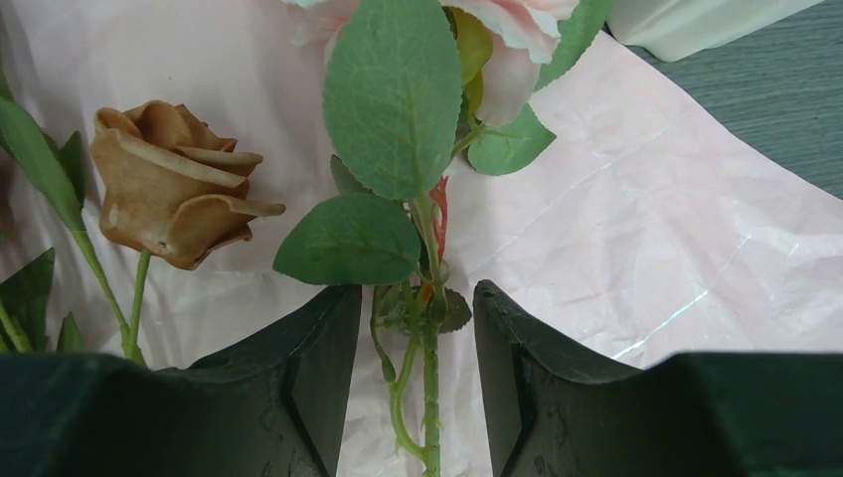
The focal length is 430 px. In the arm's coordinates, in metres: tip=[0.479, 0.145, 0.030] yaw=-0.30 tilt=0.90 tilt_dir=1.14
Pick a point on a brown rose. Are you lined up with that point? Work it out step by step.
Brown rose: at (180, 211)
Going straight down, the gripper lands at: (415, 288)
Offset right in the picture ≈ -0.061 m
Offset up in the picture ≈ 0.022 m
Picture right, in the arm's axes = (cos(yaw), sin(yaw)) = (cos(-0.30), sin(-0.30)) = (0.955, -0.296)
Picture up, in the arm's axes = (-sin(yaw), cos(yaw)) = (0.296, 0.955)
Move = offset right * picture right + offset up * picture up = -0.061 * (0.955, -0.296) + 0.022 * (0.296, 0.955) = (-0.052, 0.039) m
New position = tip + move = (0.479, 0.145) + (-0.052, 0.039) = (0.427, 0.184) m
Length of the move = sqrt((-0.052)^2 + 0.039^2) = 0.065 m
Lined up (within 0.02 m)? 0.065 >= 0.02, so no
